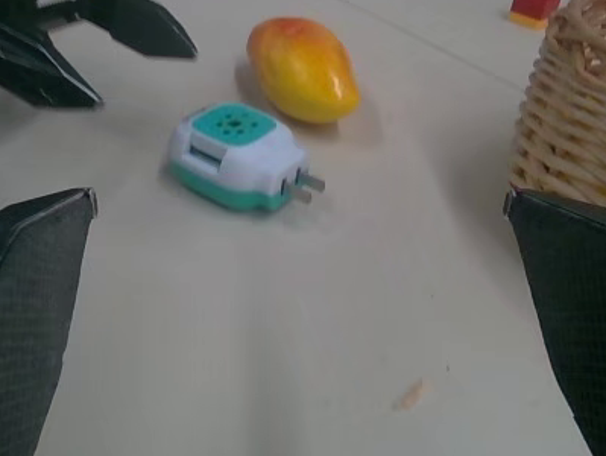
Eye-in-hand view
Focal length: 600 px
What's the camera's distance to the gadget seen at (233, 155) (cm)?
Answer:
roughly 26.7 cm
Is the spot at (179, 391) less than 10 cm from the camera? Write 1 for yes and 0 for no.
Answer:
0
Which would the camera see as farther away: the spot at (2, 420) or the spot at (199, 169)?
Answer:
the spot at (199, 169)
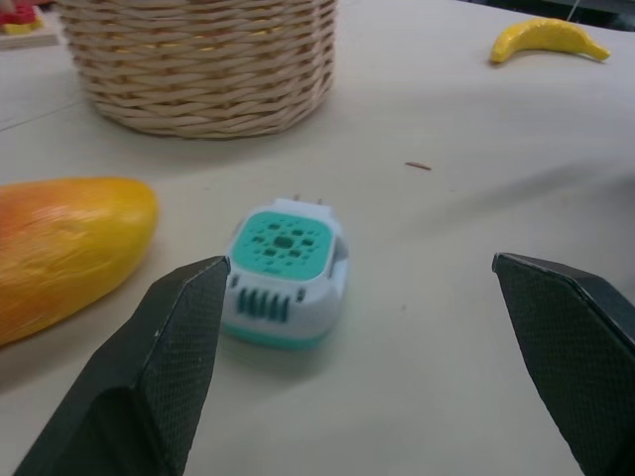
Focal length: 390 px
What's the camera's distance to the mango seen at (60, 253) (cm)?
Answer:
roughly 13.5 cm
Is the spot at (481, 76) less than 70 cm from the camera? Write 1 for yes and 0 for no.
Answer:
1
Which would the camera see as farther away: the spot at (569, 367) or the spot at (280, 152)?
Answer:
the spot at (280, 152)
